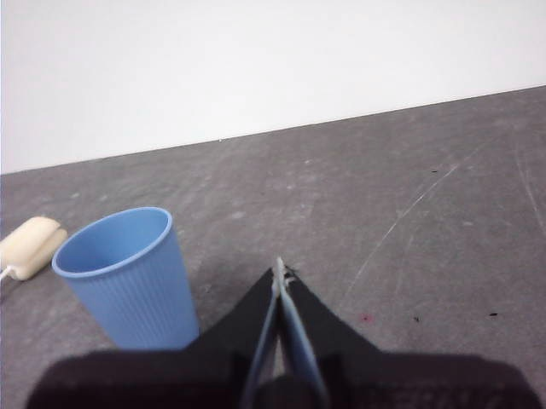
Q1. does the gripper need to shift right to line up with the blue ribbed cup
A1. No

Q2. If we only count the gripper's forward direction, how far is the blue ribbed cup from the fingertips? A rough figure will do.
A2. About 92 mm

